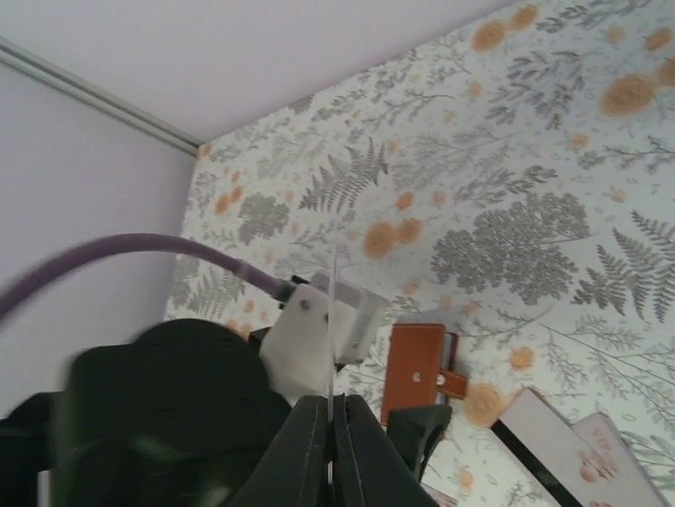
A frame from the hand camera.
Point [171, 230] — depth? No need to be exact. 91 centimeters
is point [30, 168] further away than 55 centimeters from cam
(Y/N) Y
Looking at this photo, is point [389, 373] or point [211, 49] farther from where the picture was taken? point [211, 49]
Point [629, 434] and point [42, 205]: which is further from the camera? point [42, 205]
